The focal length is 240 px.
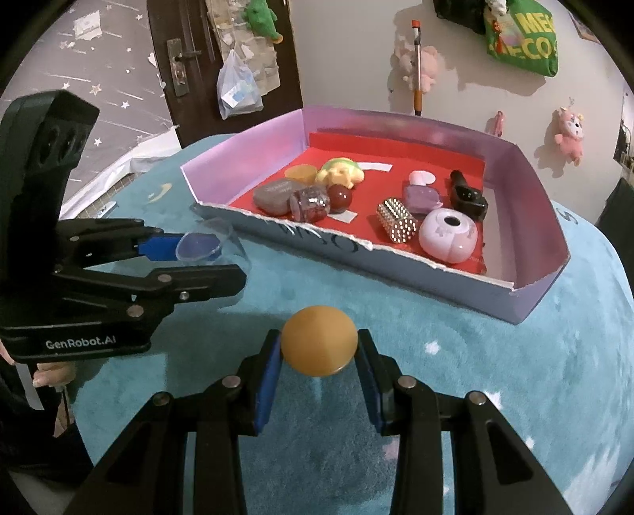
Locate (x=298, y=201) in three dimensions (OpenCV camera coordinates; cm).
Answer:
(-1.6, -6.1, 19.6)

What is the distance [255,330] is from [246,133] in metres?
0.24

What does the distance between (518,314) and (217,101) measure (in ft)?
3.65

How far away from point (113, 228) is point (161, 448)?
143mm

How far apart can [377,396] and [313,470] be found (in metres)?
0.07

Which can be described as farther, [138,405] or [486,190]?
[486,190]

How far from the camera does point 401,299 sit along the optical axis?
0.509 feet

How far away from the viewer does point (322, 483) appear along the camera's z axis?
0.09 meters

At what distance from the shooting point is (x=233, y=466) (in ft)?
0.14

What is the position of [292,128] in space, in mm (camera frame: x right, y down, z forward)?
(-37, -218, 313)

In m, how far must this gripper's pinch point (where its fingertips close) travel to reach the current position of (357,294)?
0.05

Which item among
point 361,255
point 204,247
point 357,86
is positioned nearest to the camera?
point 204,247

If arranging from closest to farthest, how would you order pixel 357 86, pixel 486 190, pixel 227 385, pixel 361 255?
1. pixel 227 385
2. pixel 361 255
3. pixel 486 190
4. pixel 357 86

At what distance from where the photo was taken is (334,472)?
0.300 ft

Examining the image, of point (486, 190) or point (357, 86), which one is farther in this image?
point (357, 86)

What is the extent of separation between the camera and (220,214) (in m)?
0.20

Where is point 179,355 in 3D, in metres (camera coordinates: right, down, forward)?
(-0.096, 0.057, 0.144)

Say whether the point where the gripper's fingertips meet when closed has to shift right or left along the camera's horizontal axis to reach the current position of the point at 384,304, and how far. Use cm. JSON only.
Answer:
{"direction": "right", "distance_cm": 4.3}

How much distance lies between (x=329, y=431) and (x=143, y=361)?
144 millimetres

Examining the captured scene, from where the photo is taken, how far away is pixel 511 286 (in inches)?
4.00

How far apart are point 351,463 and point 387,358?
0.06 metres

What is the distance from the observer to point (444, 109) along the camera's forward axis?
0.81m

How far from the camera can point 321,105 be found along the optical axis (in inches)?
44.70

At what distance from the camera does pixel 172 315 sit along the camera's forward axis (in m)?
0.17

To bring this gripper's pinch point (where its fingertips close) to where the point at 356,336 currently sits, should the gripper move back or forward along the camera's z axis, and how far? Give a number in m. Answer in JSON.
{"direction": "back", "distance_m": 0.020}

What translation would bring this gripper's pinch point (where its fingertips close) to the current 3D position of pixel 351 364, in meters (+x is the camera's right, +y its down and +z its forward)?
(0.018, 0.014, 0.002)
